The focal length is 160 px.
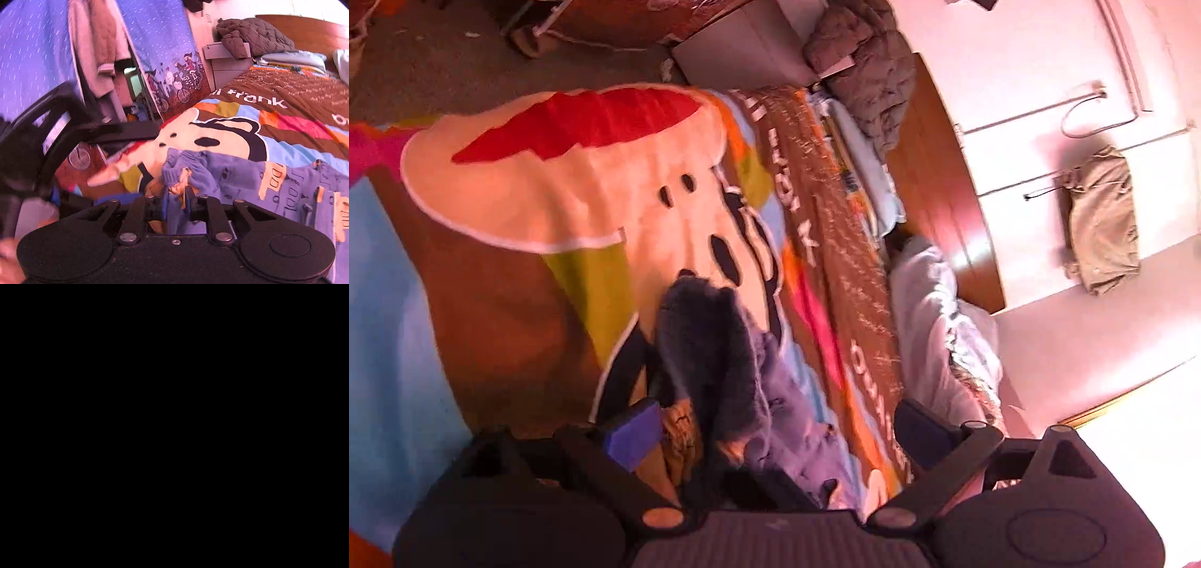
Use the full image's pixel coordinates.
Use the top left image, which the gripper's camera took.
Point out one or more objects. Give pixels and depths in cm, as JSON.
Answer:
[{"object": "blue pants", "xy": [240, 174], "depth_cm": 18.4}, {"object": "cartoon bedspread", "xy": [229, 139], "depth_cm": 30.4}]

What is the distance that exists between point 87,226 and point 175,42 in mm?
1096

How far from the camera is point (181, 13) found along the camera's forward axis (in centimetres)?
85.1

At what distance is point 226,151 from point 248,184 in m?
0.11

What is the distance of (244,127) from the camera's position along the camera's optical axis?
0.35 meters

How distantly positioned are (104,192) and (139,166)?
72mm

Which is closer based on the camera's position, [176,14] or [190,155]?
[190,155]

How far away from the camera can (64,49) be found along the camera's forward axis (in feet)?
1.46

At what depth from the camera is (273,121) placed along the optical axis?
1.156ft

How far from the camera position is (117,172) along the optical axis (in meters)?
0.26

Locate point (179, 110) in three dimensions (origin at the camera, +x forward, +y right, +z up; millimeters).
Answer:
(1011, 19, 255)

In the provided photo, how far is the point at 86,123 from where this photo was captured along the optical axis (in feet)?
0.30

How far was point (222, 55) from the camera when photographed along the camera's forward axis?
118.0cm

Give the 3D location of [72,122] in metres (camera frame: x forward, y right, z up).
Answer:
(0.088, -0.066, 0.018)

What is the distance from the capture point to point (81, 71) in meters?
0.56

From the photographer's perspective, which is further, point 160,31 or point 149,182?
point 160,31

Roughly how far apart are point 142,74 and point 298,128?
76.2cm
